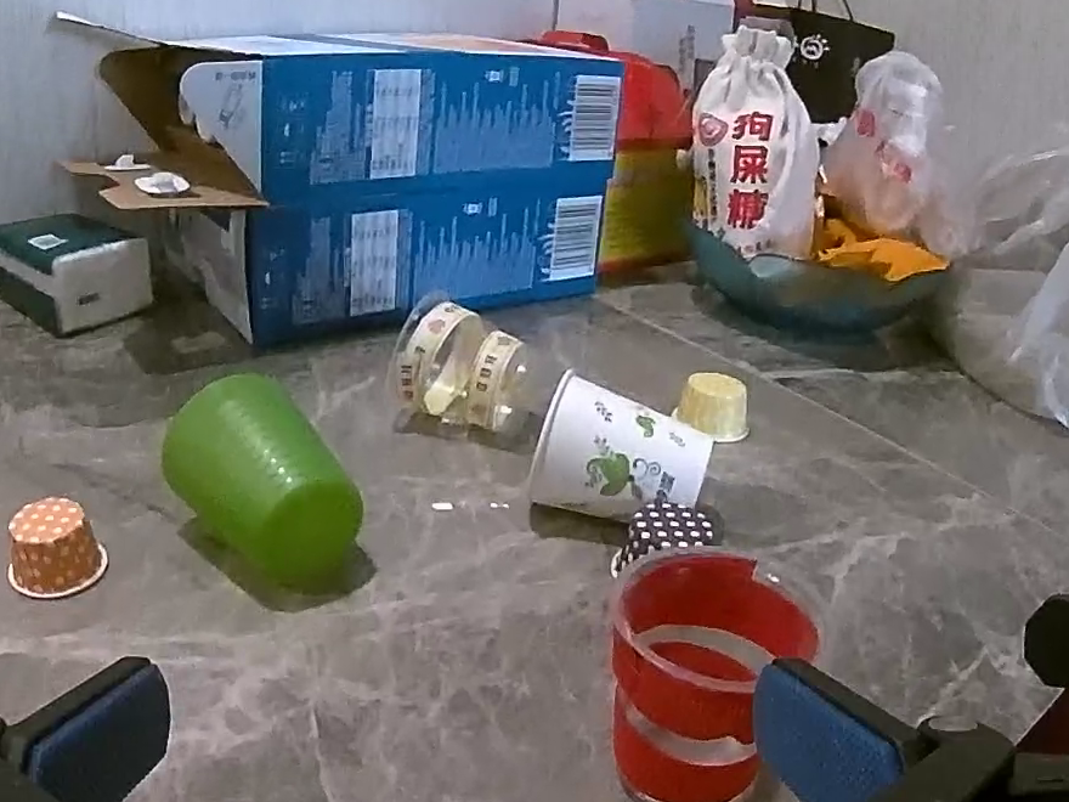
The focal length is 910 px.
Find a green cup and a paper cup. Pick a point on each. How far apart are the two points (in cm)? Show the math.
Green cup: at (247, 459), depth ~ 38.8 cm
Paper cup: at (611, 455), depth ~ 42.5 cm
Offset across the image ~ 16.4 cm
Depth offset = 42.5 - 38.8 = 3.7 cm
Total distance = sqrt(offset across the image**2 + depth offset**2) = sqrt(16.4**2 + 3.7**2) = 16.8 cm
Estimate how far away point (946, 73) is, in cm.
94.0
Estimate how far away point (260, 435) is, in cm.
39.5
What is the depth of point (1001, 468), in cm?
53.2
